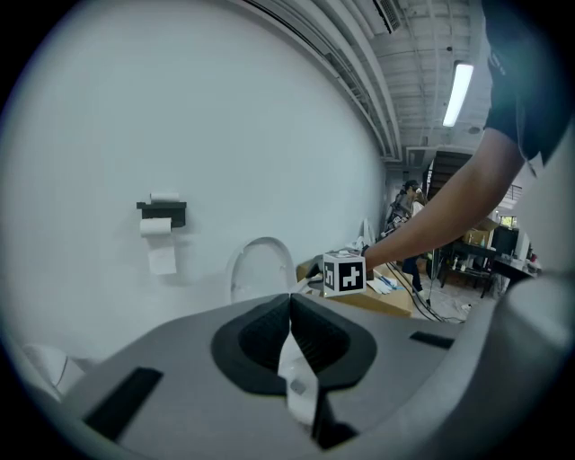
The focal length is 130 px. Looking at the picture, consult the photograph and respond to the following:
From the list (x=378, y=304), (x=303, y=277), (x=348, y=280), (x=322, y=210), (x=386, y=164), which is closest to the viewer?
(x=348, y=280)

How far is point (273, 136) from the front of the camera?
661mm

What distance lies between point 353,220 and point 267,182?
141.2 centimetres

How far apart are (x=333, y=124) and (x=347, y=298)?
145.4cm

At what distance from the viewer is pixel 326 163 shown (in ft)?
3.457

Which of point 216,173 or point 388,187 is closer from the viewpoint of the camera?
point 216,173

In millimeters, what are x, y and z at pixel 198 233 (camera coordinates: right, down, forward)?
(-370, 15, 503)

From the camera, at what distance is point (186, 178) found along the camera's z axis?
431mm

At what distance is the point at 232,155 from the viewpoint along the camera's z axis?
53.8 cm

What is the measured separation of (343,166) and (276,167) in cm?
92.1

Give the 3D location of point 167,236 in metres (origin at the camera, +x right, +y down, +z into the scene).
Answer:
(-0.419, 0.026, 0.383)

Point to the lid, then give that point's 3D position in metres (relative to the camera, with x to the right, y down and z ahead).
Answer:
(260, 269), at (-0.110, 0.166, 0.546)

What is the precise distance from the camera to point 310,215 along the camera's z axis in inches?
39.71

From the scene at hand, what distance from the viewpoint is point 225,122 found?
47.5 centimetres

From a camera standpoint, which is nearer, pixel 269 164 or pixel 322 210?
pixel 269 164

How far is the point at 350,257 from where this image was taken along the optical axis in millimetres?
233

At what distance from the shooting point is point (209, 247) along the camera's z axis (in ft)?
1.797

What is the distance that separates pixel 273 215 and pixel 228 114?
21.89 inches
